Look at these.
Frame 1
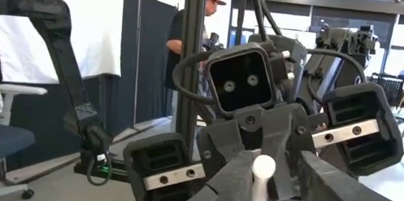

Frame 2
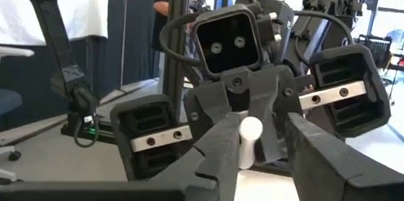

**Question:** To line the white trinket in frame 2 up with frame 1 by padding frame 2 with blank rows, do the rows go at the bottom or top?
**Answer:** top

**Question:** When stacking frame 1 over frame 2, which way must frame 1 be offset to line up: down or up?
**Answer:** up

